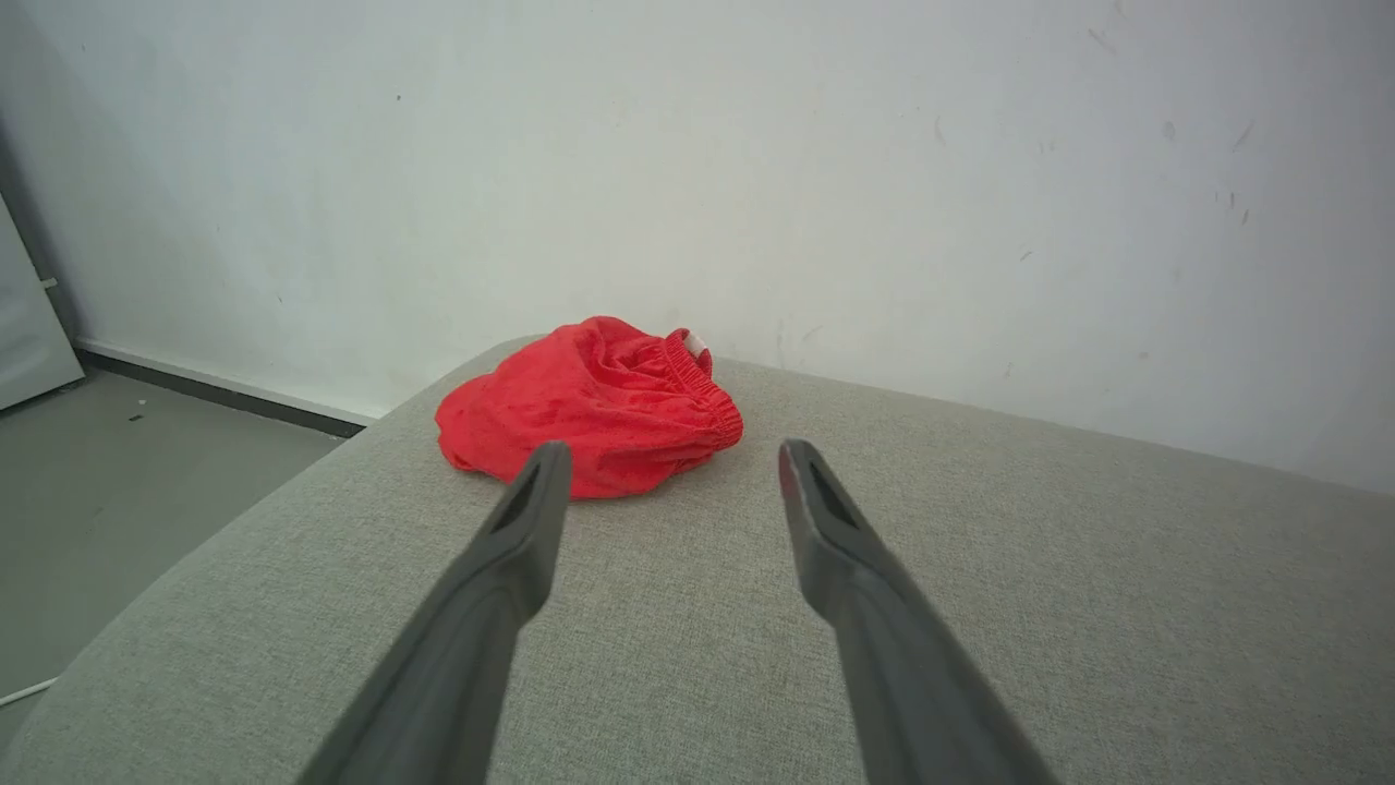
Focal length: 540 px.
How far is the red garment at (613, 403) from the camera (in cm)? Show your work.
Physical size ≈ 17.8 cm
Opposite edges: (481, 471), (710, 355)
Size in the image = sqrt((710 - 481)^2 + (471 - 355)^2) = 257 px
Depth = focal length * physical size / size in the image = 540 * 17.8 / 257 = 37.4 cm
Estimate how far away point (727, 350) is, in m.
0.705
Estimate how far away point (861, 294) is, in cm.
62.4
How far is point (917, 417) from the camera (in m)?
0.450
